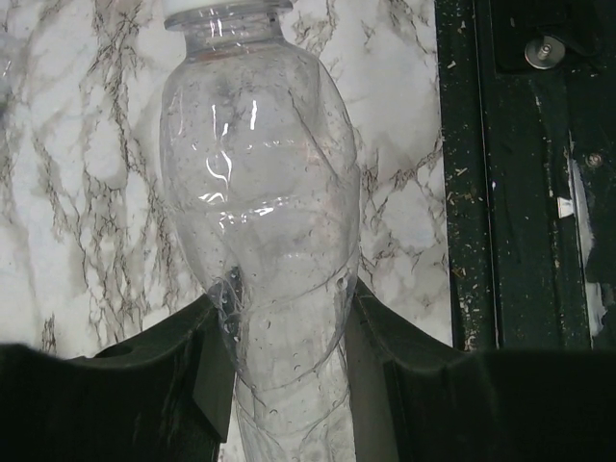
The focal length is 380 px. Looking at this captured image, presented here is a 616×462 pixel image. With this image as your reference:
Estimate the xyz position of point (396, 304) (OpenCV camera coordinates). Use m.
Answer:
(0.070, 0.057, 0.309)

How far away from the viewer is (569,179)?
296 mm

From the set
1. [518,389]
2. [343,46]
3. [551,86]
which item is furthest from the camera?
[343,46]

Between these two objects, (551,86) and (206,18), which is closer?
(206,18)

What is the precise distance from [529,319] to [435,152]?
0.498 feet

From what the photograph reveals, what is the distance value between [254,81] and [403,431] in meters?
0.077

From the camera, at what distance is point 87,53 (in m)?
0.410

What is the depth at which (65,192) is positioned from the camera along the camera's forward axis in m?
0.390

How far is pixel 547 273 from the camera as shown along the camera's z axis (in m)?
0.290

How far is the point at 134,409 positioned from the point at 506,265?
0.303 m

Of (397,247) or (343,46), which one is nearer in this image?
(397,247)

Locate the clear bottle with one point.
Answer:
[261,222]

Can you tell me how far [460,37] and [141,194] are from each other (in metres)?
0.336

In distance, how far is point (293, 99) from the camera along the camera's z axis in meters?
0.086

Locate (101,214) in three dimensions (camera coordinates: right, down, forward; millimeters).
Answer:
(-210, -22, 377)

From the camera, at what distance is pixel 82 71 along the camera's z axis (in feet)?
1.339

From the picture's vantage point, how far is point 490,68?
323 millimetres

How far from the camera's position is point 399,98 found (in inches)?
13.10
